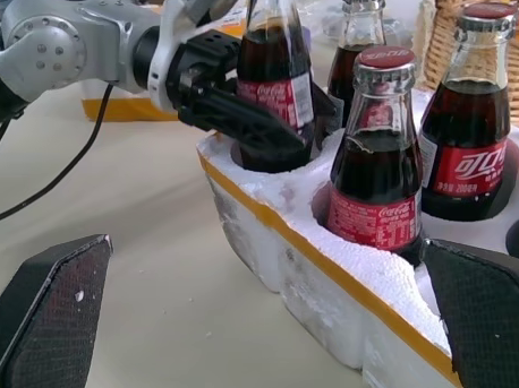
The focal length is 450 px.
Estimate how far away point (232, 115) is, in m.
0.28
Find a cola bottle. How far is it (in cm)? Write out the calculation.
Location: (375, 213)
Edge pixels: (373, 48), (373, 246)
Size in the image = 246 - 48 = 198 px
Real size: about 10.0 cm
Distance = focal length * real size / size in the image = 450 * 10.0 / 198 = 22.7 cm
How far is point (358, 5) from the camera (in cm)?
28.8
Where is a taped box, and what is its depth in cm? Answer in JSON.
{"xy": [362, 301], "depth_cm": 21.6}
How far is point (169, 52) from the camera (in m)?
0.29
